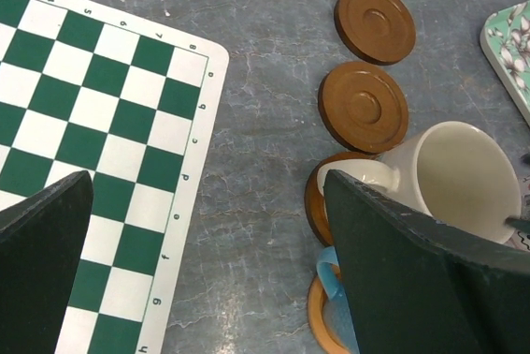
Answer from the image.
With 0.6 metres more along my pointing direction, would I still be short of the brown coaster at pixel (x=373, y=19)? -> No.
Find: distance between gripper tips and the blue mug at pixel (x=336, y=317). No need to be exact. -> It measures 0.25 metres.
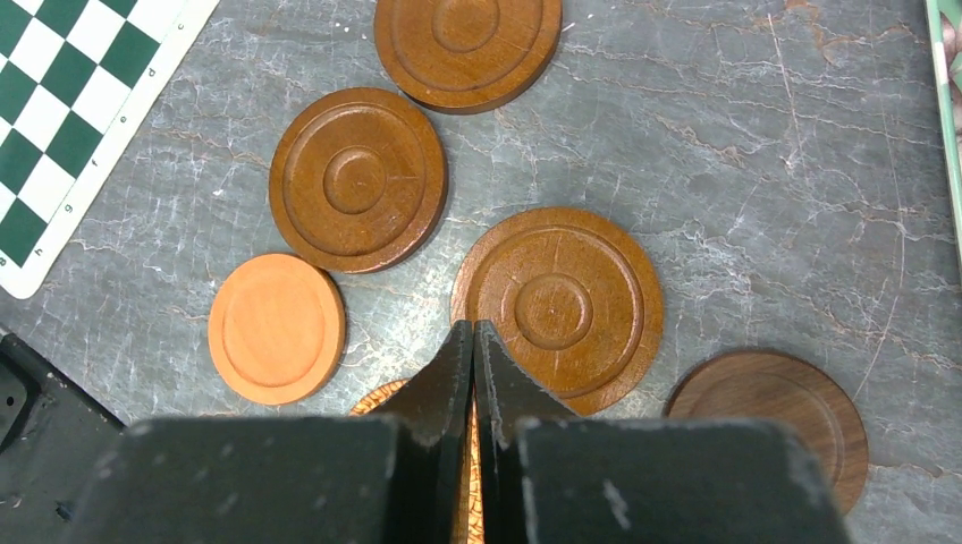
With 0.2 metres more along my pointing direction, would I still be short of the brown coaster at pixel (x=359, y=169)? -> No.
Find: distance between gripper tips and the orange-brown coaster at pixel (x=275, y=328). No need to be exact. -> It measures 0.19 metres.
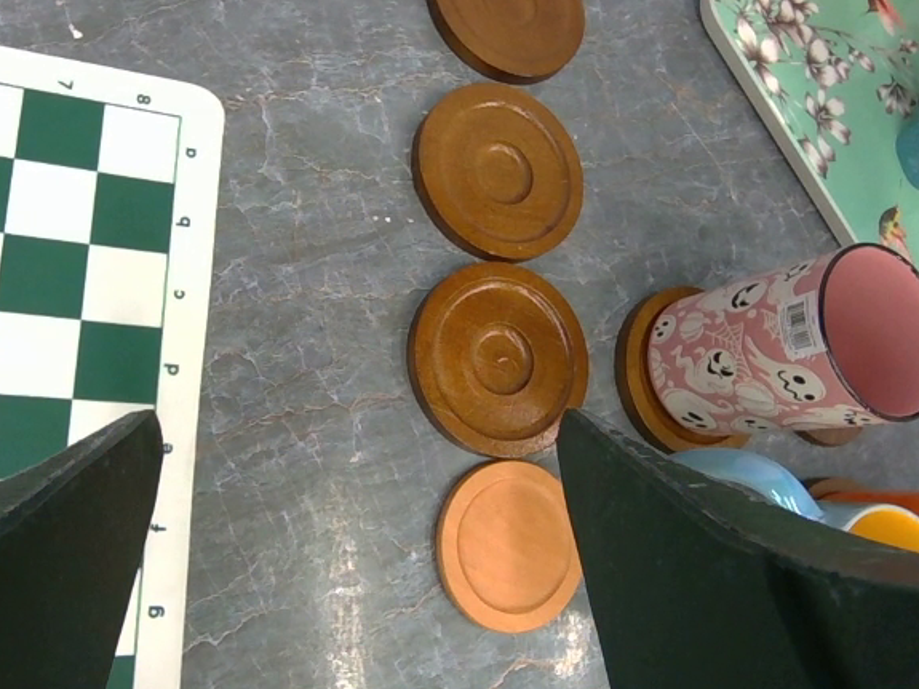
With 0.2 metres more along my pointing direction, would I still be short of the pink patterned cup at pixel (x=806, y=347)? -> No.
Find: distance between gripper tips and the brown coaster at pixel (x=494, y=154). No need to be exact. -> It measures 0.30 metres.
